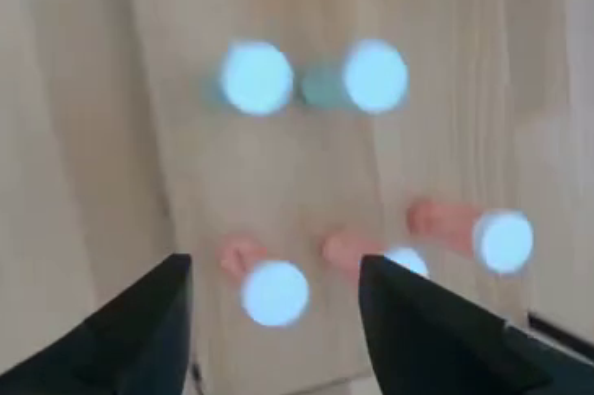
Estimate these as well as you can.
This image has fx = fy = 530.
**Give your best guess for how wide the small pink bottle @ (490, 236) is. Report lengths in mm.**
Just about 23 mm.

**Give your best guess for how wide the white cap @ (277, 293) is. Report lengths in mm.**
Just about 28 mm.

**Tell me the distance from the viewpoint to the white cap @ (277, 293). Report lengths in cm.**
Close to 20.9 cm.

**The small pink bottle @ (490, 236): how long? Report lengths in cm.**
About 6.5 cm, I think.

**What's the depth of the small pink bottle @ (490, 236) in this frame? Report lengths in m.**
It's 0.227 m away.

